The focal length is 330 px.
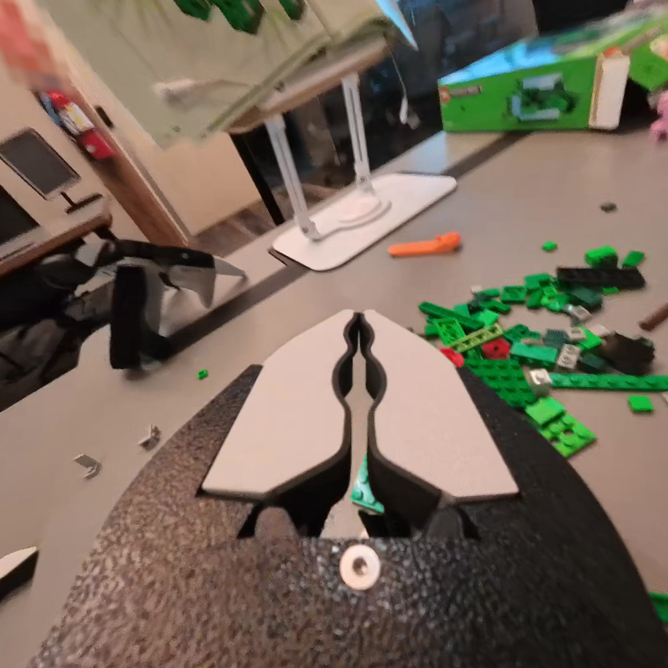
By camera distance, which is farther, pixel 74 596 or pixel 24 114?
pixel 24 114

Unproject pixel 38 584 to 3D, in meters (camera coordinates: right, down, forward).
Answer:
(-0.174, 0.149, 0.208)

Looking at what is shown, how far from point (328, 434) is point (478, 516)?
0.034m

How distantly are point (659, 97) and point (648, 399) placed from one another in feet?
1.285

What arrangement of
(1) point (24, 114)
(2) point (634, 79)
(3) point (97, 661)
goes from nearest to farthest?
(3) point (97, 661), (2) point (634, 79), (1) point (24, 114)

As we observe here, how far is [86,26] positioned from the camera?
0.229 metres

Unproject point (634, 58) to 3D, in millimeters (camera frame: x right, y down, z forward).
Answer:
(325, -296, 336)

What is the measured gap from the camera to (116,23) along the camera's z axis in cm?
23.3

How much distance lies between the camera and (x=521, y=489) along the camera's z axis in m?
0.062

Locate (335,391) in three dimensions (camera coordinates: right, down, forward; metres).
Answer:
(0.001, 0.015, 0.088)

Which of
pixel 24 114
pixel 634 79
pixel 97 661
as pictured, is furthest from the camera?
pixel 24 114

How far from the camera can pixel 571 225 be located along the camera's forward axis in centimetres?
27.1

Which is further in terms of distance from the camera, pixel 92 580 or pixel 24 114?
pixel 24 114

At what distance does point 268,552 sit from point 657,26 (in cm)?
61.7

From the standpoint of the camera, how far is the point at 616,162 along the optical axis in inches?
12.49

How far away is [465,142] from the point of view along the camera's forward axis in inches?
20.62

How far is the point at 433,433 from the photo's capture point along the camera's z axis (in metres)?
0.074

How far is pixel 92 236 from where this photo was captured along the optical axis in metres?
3.050

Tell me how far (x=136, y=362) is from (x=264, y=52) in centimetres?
29.7

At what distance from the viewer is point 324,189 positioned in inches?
123.41

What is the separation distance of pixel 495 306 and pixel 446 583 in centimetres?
21.6

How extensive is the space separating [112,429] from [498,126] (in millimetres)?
627
